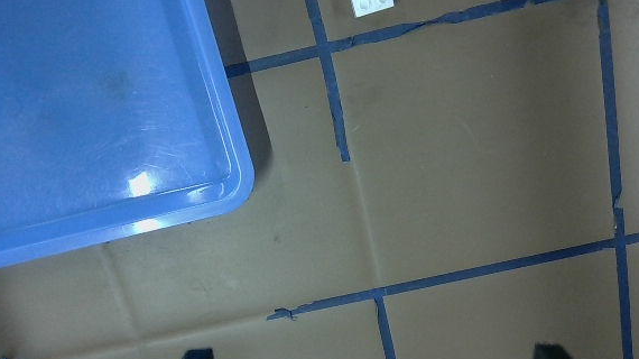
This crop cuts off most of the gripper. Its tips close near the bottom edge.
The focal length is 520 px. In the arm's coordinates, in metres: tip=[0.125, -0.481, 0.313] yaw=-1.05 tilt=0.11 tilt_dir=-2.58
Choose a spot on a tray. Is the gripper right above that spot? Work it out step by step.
Tray: at (83, 68)
Where the gripper would land: (343, 157)
Offset right in the picture ~ -0.222 m
Offset up in the picture ~ 0.083 m
Picture right, in the arm's axes = (cos(yaw), sin(yaw)) = (cos(-1.05), sin(-1.05)) = (0.498, -0.867)
Picture up, in the arm's axes = (-sin(yaw), cos(yaw)) = (0.867, 0.498)
Move = offset right * picture right + offset up * picture up = -0.222 * (0.498, -0.867) + 0.083 * (0.867, 0.498) = (-0.039, 0.234) m
New position = tip + move = (0.125, -0.481) + (-0.039, 0.234) = (0.086, -0.247) m
Length of the move = sqrt((-0.039)**2 + 0.234**2) = 0.237 m
Lined up (within 0.02 m)? 0.237 >= 0.02, so no
